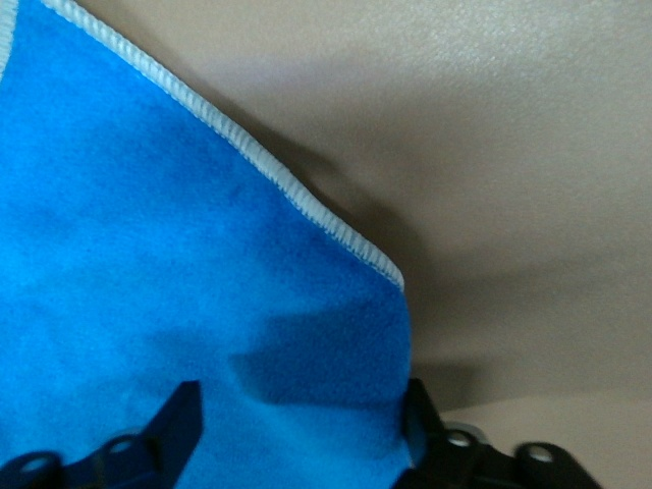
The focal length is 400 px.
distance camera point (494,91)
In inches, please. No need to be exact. Point (494,91) sits about 4 in away.
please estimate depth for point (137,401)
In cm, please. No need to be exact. Close to 18 cm.
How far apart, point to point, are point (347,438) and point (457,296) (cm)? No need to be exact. They're about 7 cm apart.
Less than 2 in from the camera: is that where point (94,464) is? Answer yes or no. No.
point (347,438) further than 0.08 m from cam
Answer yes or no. Yes.
